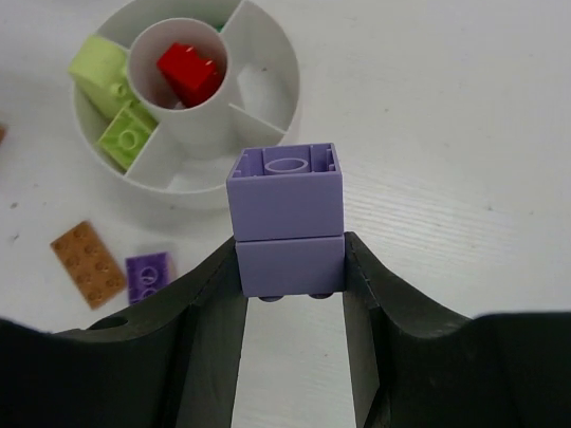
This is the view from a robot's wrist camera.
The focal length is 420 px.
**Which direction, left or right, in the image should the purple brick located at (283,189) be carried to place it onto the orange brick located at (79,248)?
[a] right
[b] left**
[b]

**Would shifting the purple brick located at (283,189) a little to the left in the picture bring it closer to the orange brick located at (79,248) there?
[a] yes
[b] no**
[a]

